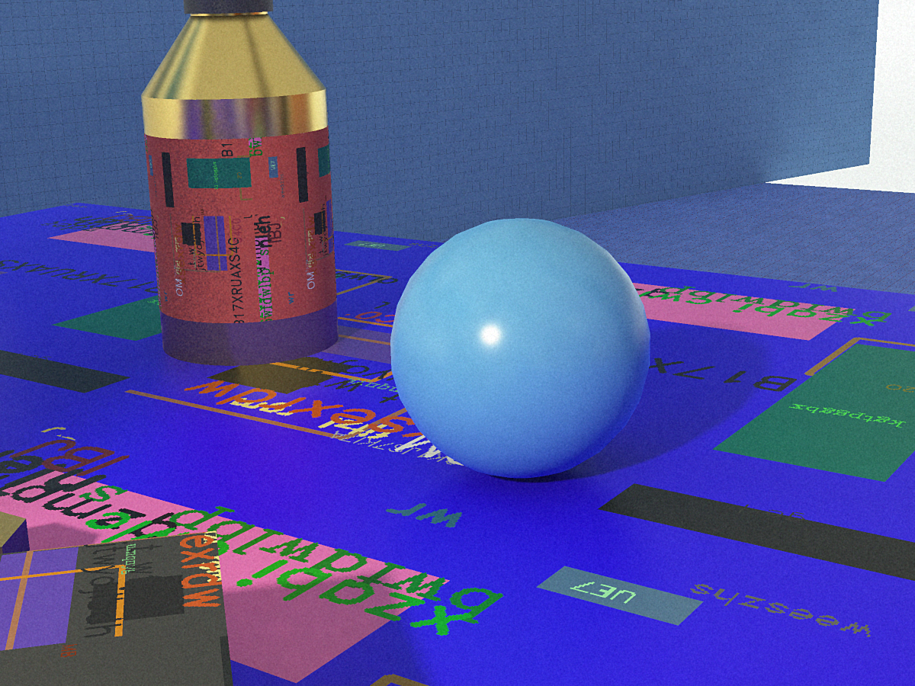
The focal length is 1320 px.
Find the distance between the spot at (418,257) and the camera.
about 61.7 cm
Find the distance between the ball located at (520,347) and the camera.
about 30.8 cm
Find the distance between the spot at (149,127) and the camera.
about 44.4 cm
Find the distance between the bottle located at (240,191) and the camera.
about 43.5 cm
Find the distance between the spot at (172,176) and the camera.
about 43.9 cm
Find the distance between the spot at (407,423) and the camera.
about 38.9 cm
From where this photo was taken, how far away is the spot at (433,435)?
about 32.9 cm
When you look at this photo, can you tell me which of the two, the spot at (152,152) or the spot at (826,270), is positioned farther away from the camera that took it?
the spot at (826,270)
